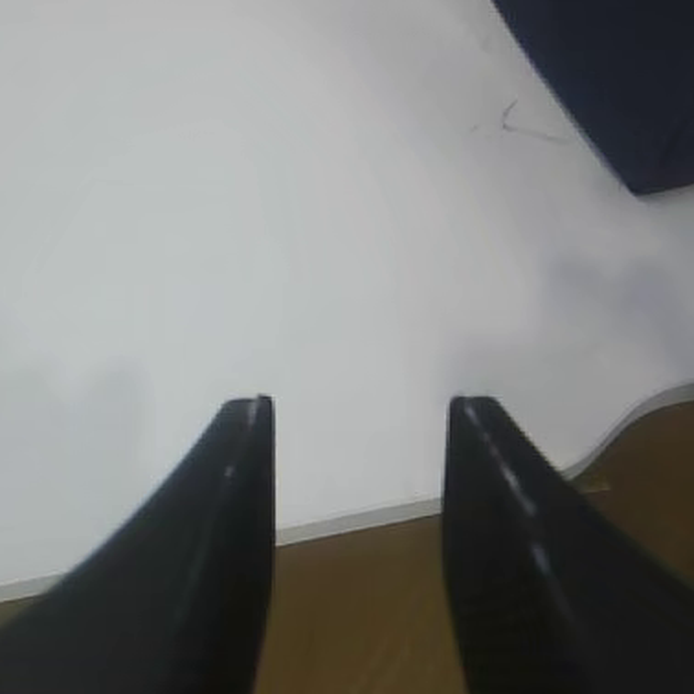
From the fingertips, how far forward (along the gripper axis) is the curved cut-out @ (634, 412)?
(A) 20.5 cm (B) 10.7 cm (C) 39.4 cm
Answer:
(A)
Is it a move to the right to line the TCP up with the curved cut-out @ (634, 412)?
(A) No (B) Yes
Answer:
(B)
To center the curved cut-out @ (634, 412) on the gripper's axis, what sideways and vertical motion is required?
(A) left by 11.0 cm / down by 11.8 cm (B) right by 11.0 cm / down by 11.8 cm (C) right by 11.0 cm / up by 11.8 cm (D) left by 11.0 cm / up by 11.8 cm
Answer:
(B)
